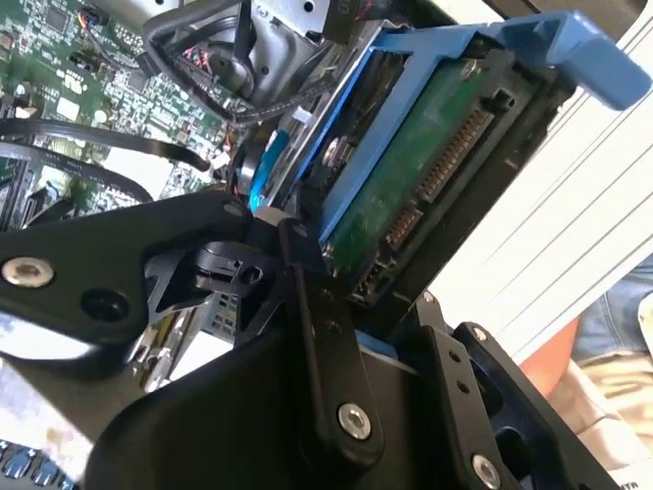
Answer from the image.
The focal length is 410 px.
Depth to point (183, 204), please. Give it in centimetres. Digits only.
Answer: 10
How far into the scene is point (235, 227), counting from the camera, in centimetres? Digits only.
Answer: 10
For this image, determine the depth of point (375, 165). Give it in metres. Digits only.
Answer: 0.13
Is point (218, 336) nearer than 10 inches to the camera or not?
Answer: Yes
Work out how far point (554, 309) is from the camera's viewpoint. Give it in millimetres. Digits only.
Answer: 421
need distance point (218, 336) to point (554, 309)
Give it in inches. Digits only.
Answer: 14
